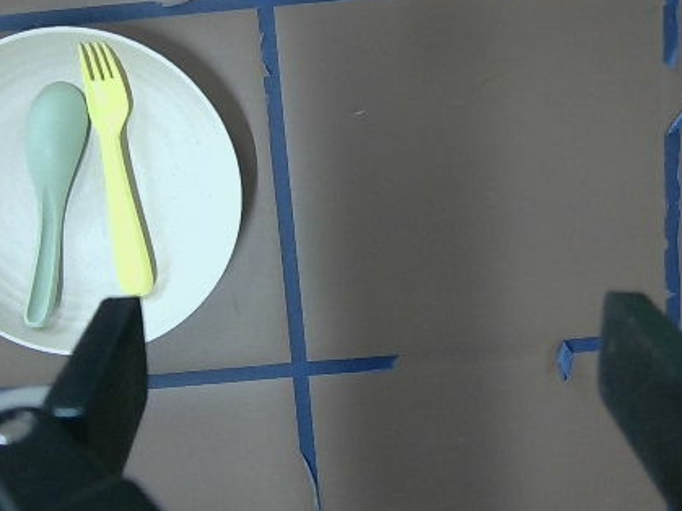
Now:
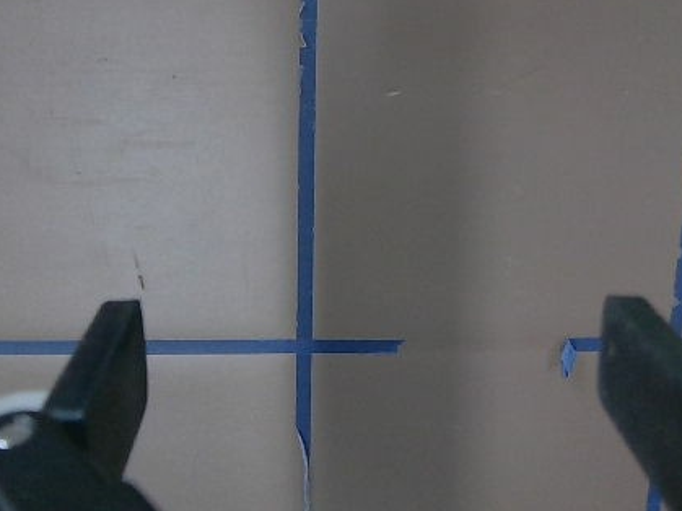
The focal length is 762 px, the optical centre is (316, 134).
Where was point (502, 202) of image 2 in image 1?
[479, 209]
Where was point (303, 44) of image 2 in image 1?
[267, 73]
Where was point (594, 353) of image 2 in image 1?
[592, 353]
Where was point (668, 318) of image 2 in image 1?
[664, 310]
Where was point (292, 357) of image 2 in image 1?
[289, 381]
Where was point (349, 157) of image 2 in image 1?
[323, 178]
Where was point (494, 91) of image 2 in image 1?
[457, 101]
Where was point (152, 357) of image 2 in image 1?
[153, 390]
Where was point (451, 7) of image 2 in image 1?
[406, 23]
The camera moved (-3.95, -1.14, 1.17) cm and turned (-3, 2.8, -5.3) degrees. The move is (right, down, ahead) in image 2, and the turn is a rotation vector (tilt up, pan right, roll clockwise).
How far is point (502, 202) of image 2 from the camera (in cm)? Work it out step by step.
Same point in image 1: (479, 209)
Lens distortion: small
Without the rotation = (479, 209) rotated by (3, -2.8, 5.3) degrees = (434, 181)
Parallax in x = 434 − 502 = -68 px
Pixels from centre = 434 − 316 = 118 px
Depth = (focal length × move right − pixels from centre × move ahead) ÷ parallax = (762 × (-3.95) − 118 × 1.17) ÷ (-68) = (-3009.9 − 138.06) ÷ (-68) = -3147.96 ÷ (-68) = 46.3 cm
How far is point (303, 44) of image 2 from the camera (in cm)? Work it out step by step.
Same point in image 1: (267, 73)
Lens distortion: small
Without the rotation = (267, 73) rotated by (3, -2.8, 5.3) degrees = (237, 26)
Parallax in x = 237 − 303 = -66 px
Pixels from centre = 237 − 316 = -79 px
Depth = (focal length × move right − pixels from centre × move ahead) ÷ parallax = (762 × (-3.95) − (-79) × 1.17) ÷ (-66) = (-3009.9 − (-92.43)) ÷ (-66) = -2917.47 ÷ (-66) = 44.2 cm
